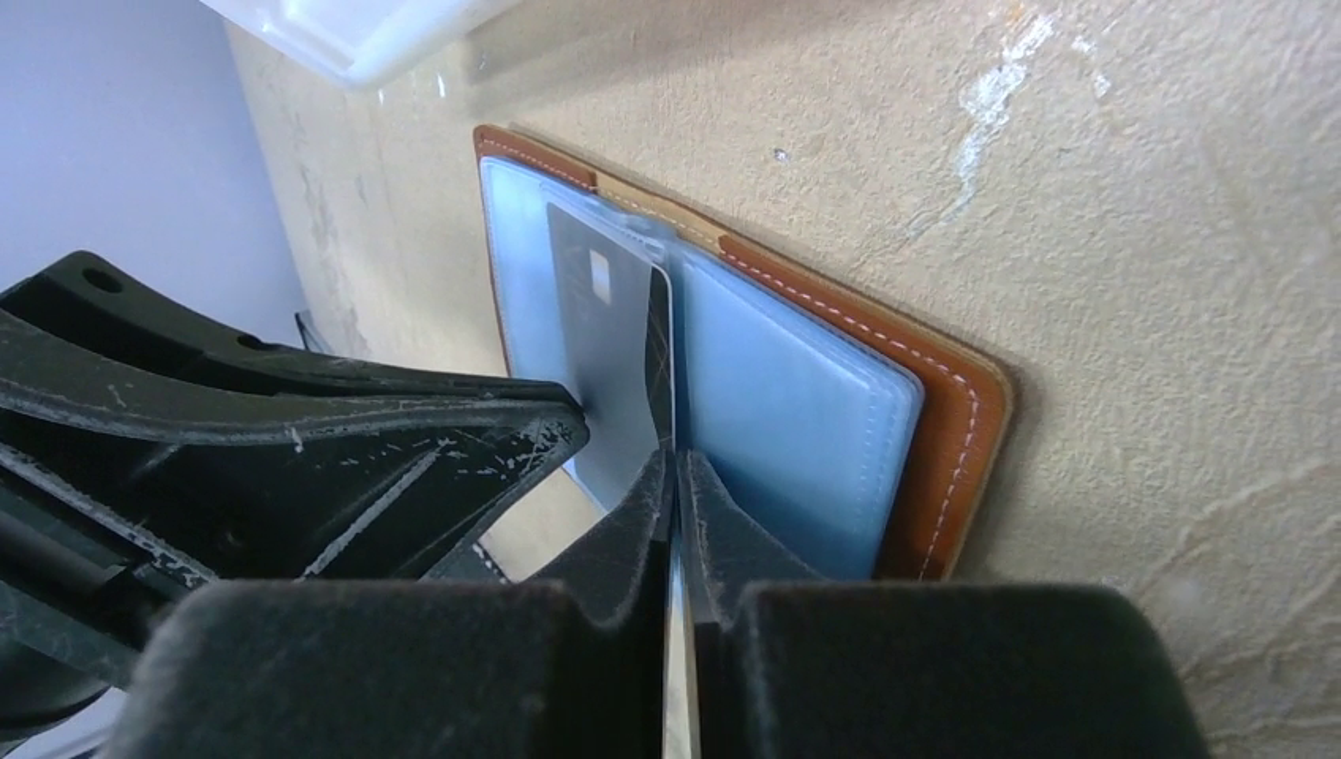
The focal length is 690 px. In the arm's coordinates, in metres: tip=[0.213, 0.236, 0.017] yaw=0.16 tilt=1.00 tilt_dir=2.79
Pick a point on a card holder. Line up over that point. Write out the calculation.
Card holder: at (965, 383)
Where the gripper would land: (711, 446)
Error right in the picture: about 0.058 m
Error up in the picture: about 0.040 m
Picture right, in the arm's axes = (cos(yaw), sin(yaw)) = (cos(0.16), sin(0.16)) = (0.987, 0.159)
Picture up, in the arm's axes = (-sin(yaw), cos(yaw)) = (-0.159, 0.987)
Move = error right * picture right + error up * picture up = 0.058 * (0.987, 0.159) + 0.040 * (-0.159, 0.987) = (0.051, 0.049) m
New position = tip + move = (0.213, 0.236) + (0.051, 0.049) = (0.264, 0.285) m
Length of the move = sqrt(0.051^2 + 0.049^2) = 0.071 m
Lined up before moving (within 0.02 m)? 0.071 >= 0.02, so no
